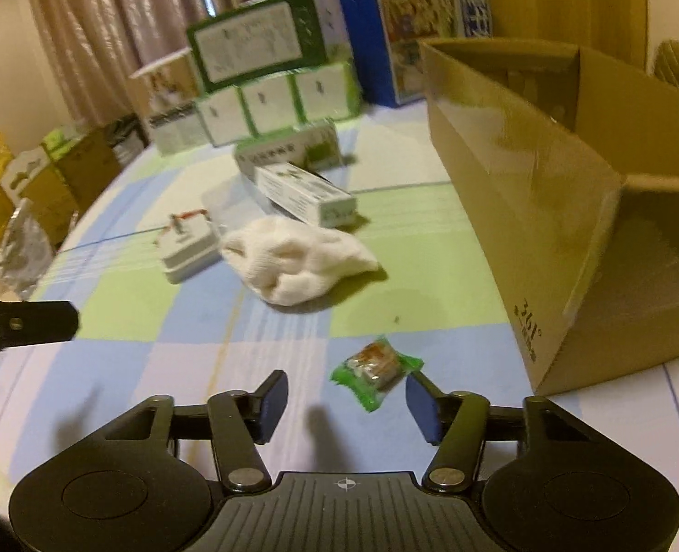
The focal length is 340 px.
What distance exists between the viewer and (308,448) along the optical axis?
168 millimetres

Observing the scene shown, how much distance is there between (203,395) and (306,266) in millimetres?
111

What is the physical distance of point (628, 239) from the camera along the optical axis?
0.081 m

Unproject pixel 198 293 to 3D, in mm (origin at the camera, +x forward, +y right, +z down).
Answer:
(283, -123, 14)

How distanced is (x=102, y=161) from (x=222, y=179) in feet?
3.757

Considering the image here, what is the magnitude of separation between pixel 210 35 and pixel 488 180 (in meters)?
0.471

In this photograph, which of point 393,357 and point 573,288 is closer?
point 573,288

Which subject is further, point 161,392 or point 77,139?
point 77,139

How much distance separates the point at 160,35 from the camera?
1144 mm

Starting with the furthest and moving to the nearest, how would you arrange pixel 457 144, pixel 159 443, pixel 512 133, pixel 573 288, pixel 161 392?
1. pixel 457 144
2. pixel 161 392
3. pixel 512 133
4. pixel 573 288
5. pixel 159 443

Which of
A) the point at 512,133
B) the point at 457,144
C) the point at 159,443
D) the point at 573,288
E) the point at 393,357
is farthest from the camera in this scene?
the point at 457,144

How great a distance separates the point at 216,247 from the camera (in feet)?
1.003

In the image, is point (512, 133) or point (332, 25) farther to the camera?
point (332, 25)

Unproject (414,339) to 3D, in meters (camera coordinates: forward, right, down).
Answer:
(0.206, 0.046, 0.039)

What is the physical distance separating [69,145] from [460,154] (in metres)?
1.522

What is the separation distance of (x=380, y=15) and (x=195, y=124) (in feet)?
1.203

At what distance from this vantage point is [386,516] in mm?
45

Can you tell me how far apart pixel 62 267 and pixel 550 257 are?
1.931 feet

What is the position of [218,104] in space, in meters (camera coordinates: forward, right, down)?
(0.485, -0.196, -0.280)

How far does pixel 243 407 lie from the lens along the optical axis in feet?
0.309

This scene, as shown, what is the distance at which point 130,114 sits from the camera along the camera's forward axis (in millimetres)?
1352

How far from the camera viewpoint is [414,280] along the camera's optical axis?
9.55 inches

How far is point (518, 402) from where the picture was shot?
0.524ft
